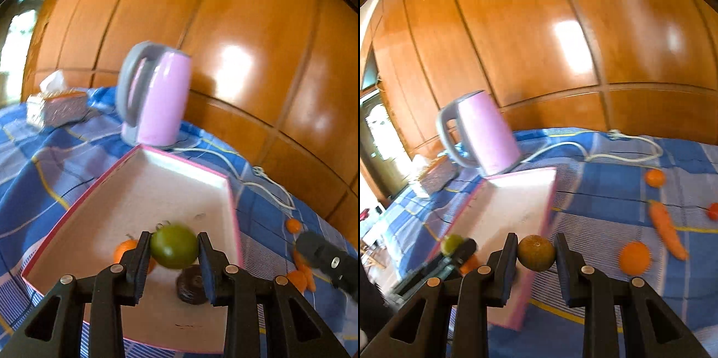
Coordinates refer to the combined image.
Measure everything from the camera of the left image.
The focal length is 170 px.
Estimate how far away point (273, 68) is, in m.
0.343
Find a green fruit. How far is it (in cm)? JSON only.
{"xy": [174, 246], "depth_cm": 9.9}
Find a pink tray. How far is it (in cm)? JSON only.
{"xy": [109, 176], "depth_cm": 23.0}
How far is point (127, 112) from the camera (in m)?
0.298
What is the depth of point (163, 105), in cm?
32.7
